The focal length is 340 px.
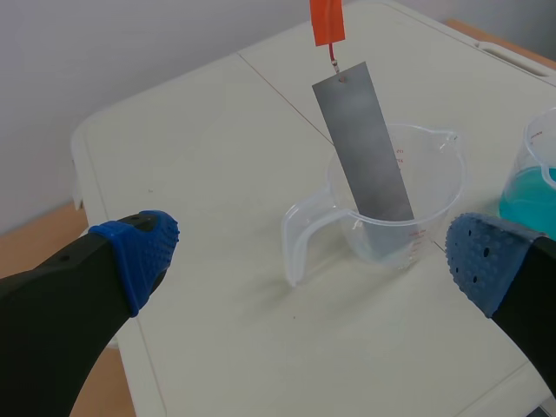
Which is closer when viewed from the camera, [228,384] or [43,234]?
[228,384]

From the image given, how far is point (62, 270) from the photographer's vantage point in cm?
6.9

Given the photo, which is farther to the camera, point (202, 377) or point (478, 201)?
point (478, 201)

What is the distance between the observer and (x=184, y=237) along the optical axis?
33.3cm

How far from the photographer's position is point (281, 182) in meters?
0.358

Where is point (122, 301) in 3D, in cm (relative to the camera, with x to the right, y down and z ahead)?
(-4.2, 2.3, 8.9)

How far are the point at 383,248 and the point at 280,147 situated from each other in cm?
18.2

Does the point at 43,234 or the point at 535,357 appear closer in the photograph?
the point at 535,357

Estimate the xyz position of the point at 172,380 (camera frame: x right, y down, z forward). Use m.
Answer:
(-0.081, 0.124, 0.254)

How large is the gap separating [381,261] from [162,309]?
19.0cm

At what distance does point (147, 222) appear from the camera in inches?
3.79

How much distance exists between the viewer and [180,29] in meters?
0.590

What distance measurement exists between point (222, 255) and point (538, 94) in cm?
39.1

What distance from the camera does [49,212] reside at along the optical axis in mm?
691

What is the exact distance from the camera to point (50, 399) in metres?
0.067

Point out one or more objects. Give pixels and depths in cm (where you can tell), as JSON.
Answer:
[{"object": "beaker", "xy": [382, 239]}, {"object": "plate", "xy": [364, 161], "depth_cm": 26.2}]

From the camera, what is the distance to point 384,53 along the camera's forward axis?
469 millimetres

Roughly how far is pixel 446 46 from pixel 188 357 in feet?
1.614
